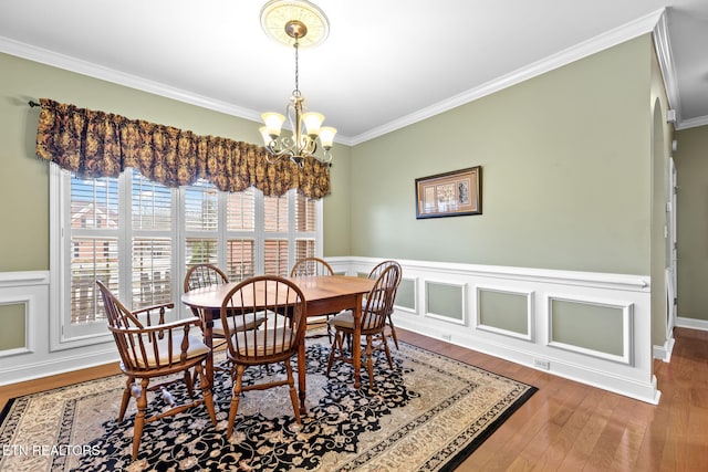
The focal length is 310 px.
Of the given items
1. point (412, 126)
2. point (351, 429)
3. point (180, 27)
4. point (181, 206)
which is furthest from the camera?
point (412, 126)

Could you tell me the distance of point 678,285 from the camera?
398cm

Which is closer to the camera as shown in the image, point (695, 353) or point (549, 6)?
point (549, 6)

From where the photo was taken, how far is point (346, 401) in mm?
2227

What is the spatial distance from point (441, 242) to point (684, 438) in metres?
2.33

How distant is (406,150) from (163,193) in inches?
114

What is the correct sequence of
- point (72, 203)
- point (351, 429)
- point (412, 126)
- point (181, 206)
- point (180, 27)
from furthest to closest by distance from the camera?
point (412, 126) > point (181, 206) > point (72, 203) > point (180, 27) > point (351, 429)

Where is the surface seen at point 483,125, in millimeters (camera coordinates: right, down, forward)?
(1355, -1153, 3246)

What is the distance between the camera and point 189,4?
209 centimetres

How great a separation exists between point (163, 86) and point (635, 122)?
13.8 ft

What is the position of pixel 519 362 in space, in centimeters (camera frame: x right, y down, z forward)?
(155, 118, 291)

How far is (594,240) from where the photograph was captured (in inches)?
98.9

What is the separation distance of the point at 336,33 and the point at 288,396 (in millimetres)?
2762

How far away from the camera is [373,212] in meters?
4.57

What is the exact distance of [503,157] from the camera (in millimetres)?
3086

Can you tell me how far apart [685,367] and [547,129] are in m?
2.44

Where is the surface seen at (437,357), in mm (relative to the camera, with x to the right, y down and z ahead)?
(814, 1186, 3035)

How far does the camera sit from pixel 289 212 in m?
4.26

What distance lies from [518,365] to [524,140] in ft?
6.85

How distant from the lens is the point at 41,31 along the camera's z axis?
7.84 feet

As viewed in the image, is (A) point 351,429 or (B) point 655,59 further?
(B) point 655,59

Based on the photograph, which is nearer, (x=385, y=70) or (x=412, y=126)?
(x=385, y=70)

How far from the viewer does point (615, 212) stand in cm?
241
